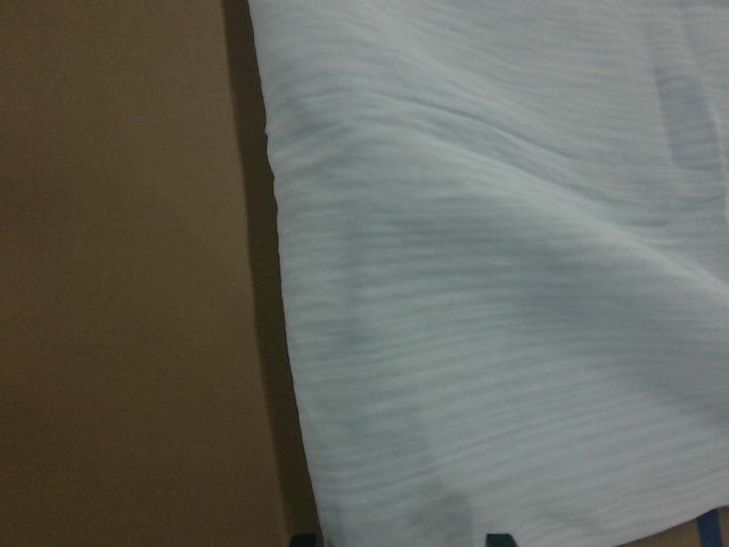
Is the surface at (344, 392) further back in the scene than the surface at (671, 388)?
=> no
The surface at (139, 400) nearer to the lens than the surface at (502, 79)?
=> yes
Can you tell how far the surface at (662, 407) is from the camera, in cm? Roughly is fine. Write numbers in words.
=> nineteen centimetres
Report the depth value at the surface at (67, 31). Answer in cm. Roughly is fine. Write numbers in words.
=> seventeen centimetres
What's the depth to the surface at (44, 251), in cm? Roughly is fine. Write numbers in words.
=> sixteen centimetres
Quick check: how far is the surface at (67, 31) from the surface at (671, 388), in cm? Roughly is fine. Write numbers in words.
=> twenty-four centimetres
